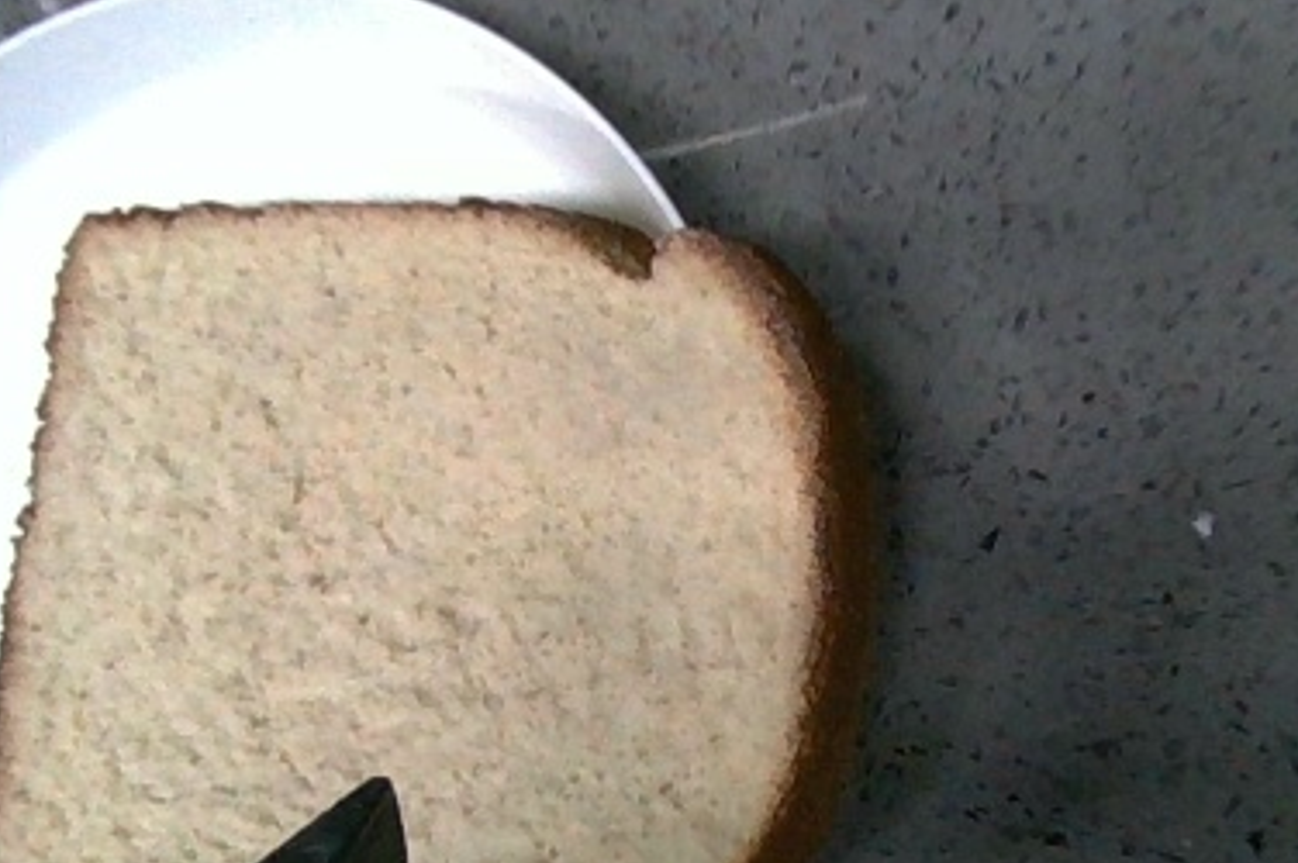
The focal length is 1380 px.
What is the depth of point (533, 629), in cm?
17.5
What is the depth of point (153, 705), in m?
0.197
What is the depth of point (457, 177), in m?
0.210
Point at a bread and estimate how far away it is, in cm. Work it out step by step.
Position in the image: (467, 502)
Edges: (407, 829), (500, 204)
Span in pixels = sqrt((500 - 407)**2 + (829 - 204)**2) = 632 px
True span ~ 8.3 cm
Distance from the camera = focal length * true span / span in pixels = 1380 * 8.3 / 632 = 18.1 cm
